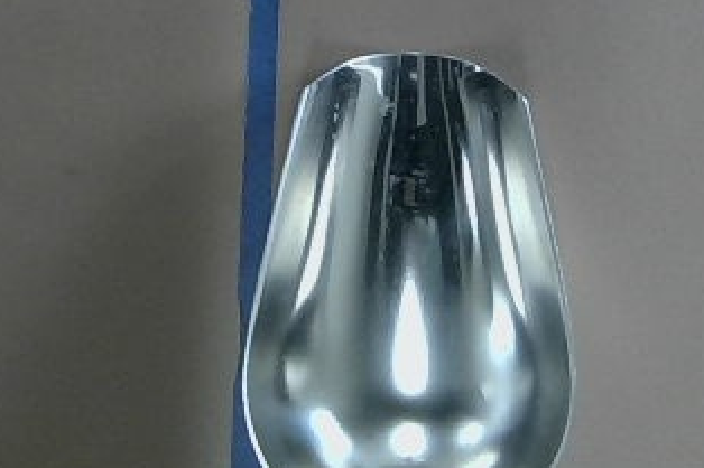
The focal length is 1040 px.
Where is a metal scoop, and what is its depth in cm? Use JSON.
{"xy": [404, 354], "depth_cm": 32.0}
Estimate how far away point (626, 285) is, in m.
0.342
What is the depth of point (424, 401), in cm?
32.0
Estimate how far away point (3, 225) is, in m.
0.348
